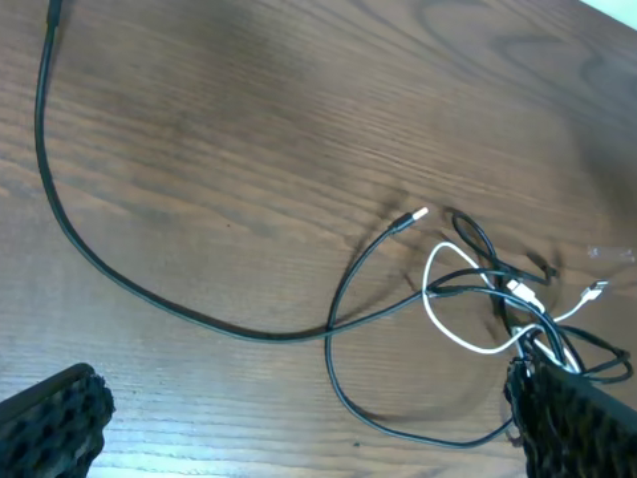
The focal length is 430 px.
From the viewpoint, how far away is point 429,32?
0.43m

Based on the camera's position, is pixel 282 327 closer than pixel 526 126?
Yes

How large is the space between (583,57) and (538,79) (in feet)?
0.30

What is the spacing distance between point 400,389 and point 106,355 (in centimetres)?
23.7

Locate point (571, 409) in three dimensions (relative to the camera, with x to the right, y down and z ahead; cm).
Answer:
(4.7, 3.2, 8.0)

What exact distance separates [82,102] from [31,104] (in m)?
0.03

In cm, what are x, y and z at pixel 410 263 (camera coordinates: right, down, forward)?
(8.4, 2.2, 39.2)

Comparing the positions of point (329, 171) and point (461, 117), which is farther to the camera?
point (461, 117)

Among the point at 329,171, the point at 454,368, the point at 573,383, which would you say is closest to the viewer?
the point at 573,383

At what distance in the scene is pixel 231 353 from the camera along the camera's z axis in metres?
0.32

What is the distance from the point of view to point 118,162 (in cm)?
30.4

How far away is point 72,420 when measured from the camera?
0.09 m

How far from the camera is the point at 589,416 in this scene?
0.247 feet

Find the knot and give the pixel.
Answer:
[514,312]

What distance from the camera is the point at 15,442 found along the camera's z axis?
6.9cm

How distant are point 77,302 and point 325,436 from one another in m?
0.21

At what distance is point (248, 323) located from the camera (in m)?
0.33

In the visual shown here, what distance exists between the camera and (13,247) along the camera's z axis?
274mm
